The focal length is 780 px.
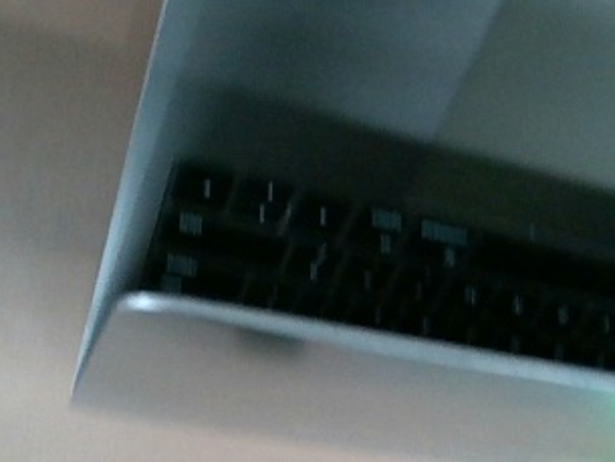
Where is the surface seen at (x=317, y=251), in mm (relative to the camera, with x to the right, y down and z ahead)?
(3, 6, 255)

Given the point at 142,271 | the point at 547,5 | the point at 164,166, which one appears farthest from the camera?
the point at 142,271

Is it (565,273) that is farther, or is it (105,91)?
(565,273)

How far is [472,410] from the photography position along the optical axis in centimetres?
32.0

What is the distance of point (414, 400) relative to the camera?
1.024 feet

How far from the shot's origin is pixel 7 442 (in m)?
0.309

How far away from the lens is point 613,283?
27.7cm

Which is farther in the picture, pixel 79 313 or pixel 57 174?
pixel 79 313

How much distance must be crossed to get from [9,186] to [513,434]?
226mm

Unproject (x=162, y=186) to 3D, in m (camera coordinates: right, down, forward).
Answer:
(-0.044, -0.013, 0.235)

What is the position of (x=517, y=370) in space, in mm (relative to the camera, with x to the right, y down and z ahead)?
(81, 54, 305)

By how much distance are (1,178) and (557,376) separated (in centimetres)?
21.8

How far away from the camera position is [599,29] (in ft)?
0.705

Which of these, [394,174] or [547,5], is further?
[394,174]

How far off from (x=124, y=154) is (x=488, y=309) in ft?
0.453

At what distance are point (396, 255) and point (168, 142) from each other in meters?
0.085

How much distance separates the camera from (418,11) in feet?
0.679

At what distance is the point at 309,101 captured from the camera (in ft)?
0.725

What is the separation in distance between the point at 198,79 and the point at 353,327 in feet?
0.356

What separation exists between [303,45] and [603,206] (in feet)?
0.379

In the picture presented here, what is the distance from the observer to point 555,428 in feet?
1.088

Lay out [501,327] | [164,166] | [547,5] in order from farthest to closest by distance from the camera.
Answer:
[501,327] → [164,166] → [547,5]

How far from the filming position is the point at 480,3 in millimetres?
207
